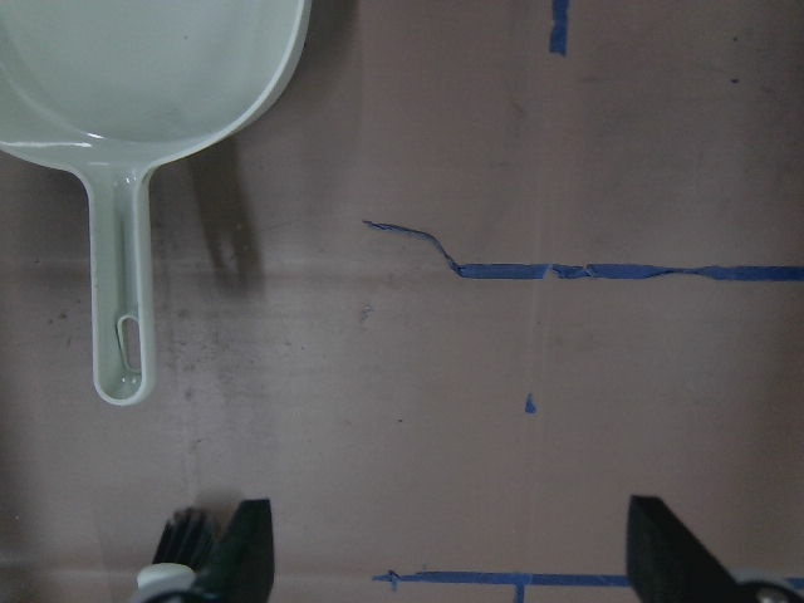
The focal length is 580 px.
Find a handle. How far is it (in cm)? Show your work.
Position in the image: (118, 191)
Endpoints: (115, 167), (119, 404)
Size in pixels = √((119 - 115)² + (404 - 167)²) = 237 px
Actual size ≈ 12.9 cm
Depth = focal length × actual size / size in pixels = 580 × 12.9 / 237 = 31.6 cm
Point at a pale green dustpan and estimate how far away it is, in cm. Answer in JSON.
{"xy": [118, 88], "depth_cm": 36.6}
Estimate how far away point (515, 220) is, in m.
0.381
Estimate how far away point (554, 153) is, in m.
0.368
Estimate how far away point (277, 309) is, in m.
0.401
